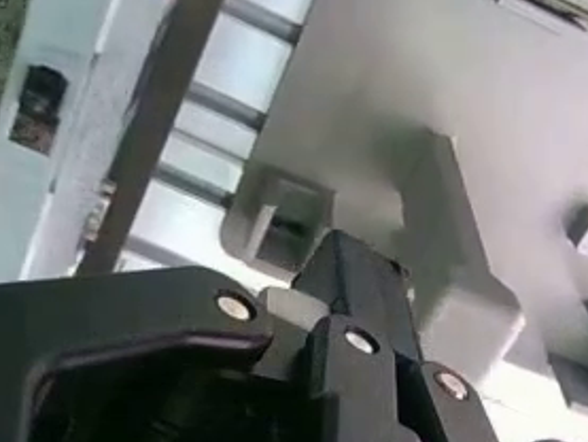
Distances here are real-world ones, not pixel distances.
direct distance the spot at pixel (215, 413)–the spot at pixel (277, 256): 240 mm
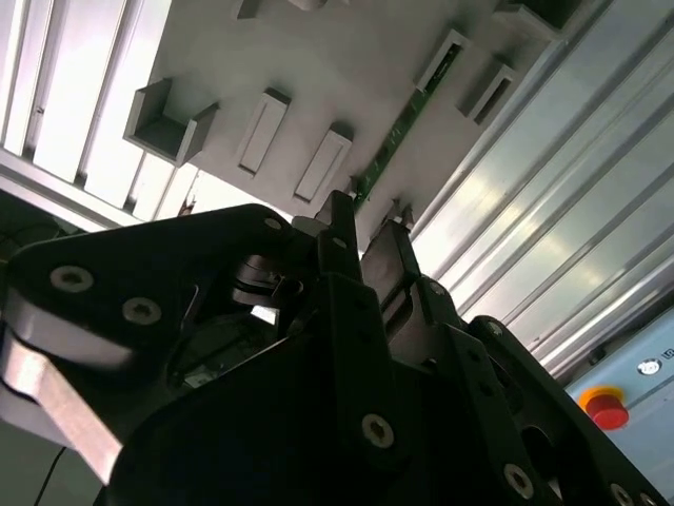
direct distance the spot at pixel (391, 389)–the spot at pixel (520, 319): 327 mm
